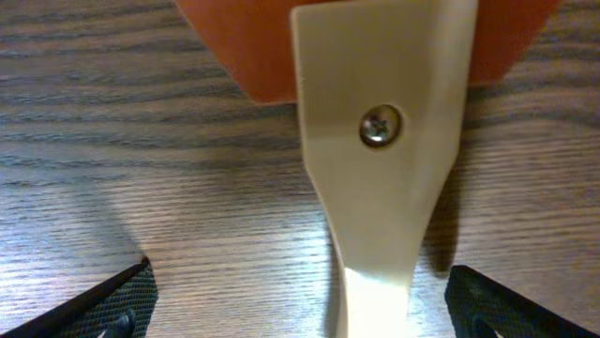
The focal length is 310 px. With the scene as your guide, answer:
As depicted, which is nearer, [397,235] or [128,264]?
[397,235]

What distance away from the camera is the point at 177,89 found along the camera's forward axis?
76 millimetres

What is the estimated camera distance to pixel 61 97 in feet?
0.248

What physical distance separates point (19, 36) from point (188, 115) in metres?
0.041

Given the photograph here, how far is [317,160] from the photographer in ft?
0.217

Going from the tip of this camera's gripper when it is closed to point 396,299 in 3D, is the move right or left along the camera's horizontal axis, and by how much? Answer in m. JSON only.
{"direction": "right", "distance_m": 0.028}

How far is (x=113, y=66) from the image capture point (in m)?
0.073

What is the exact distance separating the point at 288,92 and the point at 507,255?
9.2cm

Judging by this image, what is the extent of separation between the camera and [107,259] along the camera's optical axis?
0.094 m

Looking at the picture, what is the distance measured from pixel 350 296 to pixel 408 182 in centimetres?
3.6

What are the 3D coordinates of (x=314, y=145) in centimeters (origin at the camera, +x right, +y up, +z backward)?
(0.4, 0.5, -6.5)

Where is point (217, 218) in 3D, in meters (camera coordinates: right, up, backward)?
(-0.024, -0.015, -0.090)

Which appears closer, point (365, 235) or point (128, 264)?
point (365, 235)

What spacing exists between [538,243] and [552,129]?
0.128 ft

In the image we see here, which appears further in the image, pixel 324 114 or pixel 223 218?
pixel 223 218

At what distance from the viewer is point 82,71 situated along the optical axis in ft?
0.241

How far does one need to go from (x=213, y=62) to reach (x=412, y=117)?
0.048m

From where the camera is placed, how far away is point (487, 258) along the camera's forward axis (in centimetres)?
10.0

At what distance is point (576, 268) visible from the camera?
0.102 m

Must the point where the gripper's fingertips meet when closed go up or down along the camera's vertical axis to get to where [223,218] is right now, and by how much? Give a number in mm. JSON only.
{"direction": "up", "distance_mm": 20}

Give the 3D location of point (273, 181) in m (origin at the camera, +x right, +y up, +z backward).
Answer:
(-0.007, -0.004, -0.086)

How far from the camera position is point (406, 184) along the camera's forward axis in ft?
0.228

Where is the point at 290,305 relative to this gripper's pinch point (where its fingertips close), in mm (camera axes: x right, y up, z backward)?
(-2, -12, -9)

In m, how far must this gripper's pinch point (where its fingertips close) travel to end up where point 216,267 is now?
0.026

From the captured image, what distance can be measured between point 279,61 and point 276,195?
4.0 cm
